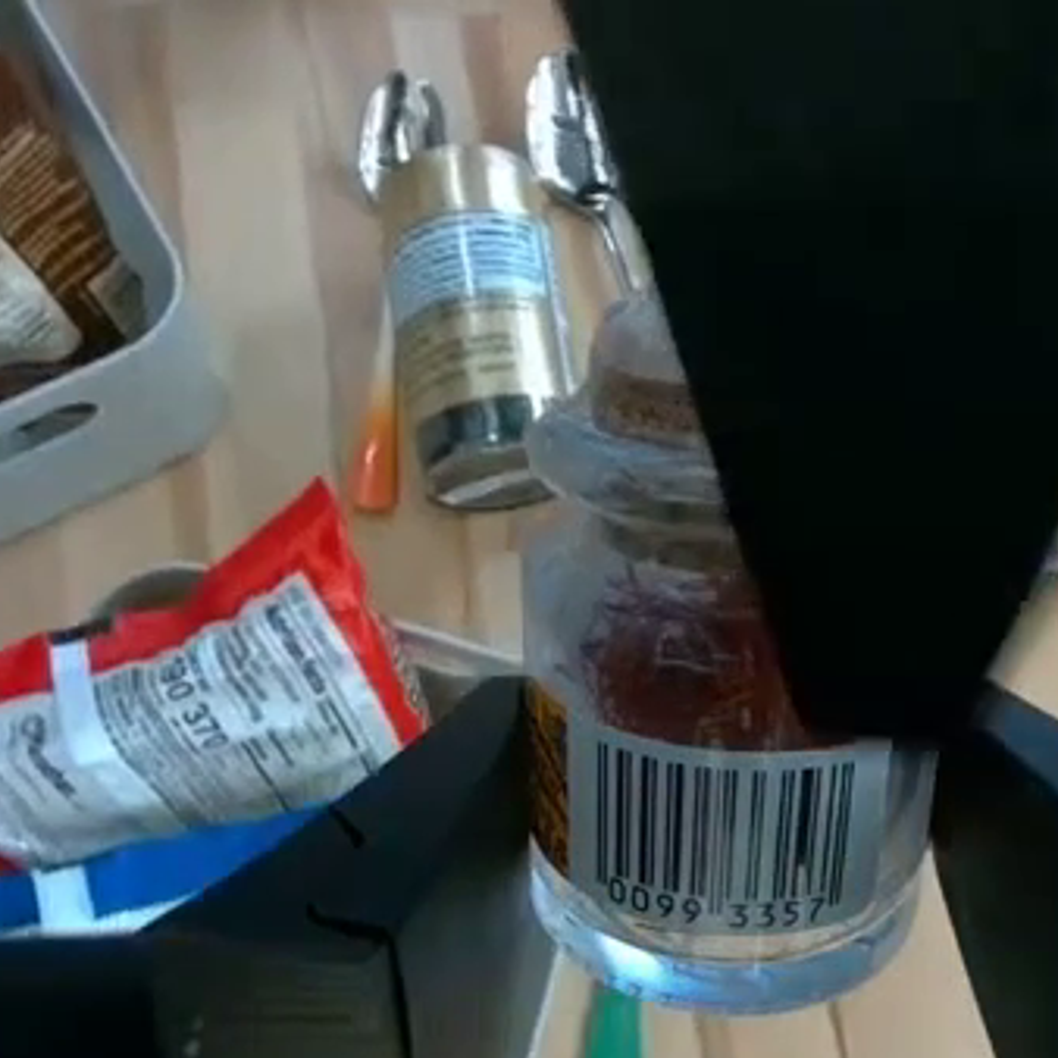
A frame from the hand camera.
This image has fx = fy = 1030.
Wedging a spacer between the spice jar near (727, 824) and the red ramen packet near (211, 715), should it be placed just right or left of the red ramen packet near (211, 715) in the image?

Right

If the spice jar and the red ramen packet near (211, 715) were lined up directly in front of the lens without changing how far each is from it, which would stay fully visible, the red ramen packet near (211, 715) or the spice jar?

The spice jar

In this photo, which edge of the spice jar faces toward the red ramen packet near (211, 715): right or left?

Left

With two side-by-side cameras at this spot, which would have the smaller pixel offset between views: the red ramen packet near (211, 715) or the spice jar?

The red ramen packet

